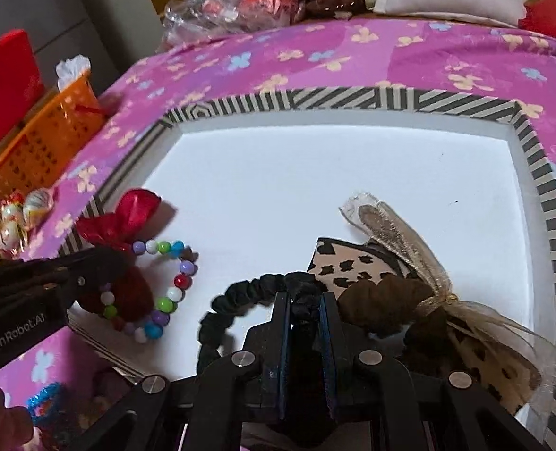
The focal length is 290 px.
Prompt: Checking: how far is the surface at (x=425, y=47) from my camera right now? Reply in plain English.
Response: The z-distance from the camera to the surface at (x=425, y=47) is 0.272 m.

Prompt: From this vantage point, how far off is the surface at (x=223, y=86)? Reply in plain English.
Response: The surface at (x=223, y=86) lies at roughly 0.379 m from the camera.

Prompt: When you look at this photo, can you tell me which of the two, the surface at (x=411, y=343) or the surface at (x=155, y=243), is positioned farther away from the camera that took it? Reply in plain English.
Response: Of the surface at (x=411, y=343) and the surface at (x=155, y=243), the more remote from the camera is the surface at (x=155, y=243).

